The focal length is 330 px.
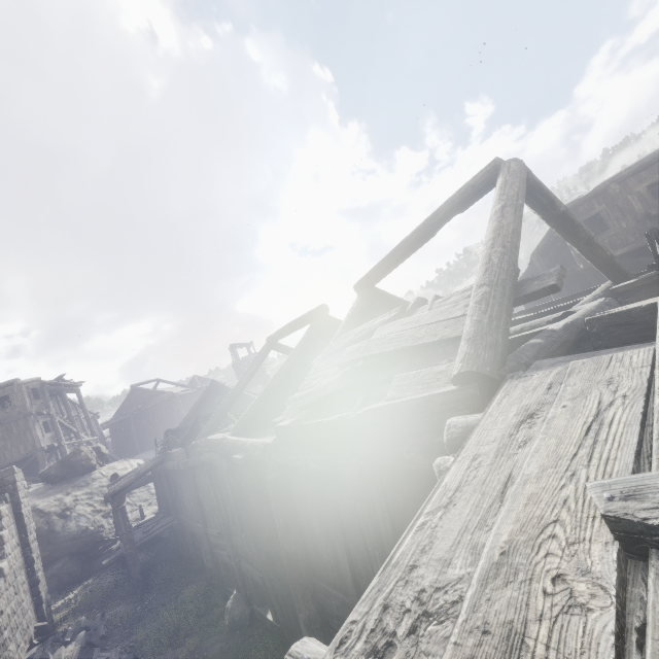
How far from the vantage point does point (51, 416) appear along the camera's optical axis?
89.1 ft

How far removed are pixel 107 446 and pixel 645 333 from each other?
1592 inches

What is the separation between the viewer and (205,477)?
1076 cm

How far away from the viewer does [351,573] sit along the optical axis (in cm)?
502

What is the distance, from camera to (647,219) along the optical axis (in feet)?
45.3

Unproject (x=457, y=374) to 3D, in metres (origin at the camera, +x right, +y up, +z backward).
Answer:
(1.23, -0.43, -3.17)

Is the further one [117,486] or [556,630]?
[117,486]

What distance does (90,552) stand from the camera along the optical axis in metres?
18.4

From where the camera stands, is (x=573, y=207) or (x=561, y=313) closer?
(x=561, y=313)

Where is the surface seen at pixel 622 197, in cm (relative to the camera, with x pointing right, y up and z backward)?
(1273, 575, -1432)

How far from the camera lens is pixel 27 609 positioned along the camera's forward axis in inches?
453

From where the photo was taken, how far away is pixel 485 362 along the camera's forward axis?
3092 millimetres

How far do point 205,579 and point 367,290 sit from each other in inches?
500

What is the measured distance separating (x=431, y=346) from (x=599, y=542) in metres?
3.39

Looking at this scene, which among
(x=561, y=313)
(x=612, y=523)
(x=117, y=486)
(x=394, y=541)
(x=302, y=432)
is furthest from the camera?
(x=117, y=486)

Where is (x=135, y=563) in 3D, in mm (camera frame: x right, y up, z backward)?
(-8182, -9875, -13891)

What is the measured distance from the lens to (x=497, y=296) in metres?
3.68

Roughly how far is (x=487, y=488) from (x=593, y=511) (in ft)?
1.73

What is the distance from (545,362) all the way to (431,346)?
1.73m

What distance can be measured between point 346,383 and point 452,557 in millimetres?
3956

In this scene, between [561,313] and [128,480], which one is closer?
[561,313]

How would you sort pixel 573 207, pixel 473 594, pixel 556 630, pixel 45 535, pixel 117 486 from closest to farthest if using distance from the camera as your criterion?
pixel 556 630 < pixel 473 594 < pixel 117 486 < pixel 573 207 < pixel 45 535

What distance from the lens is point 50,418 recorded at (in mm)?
27078
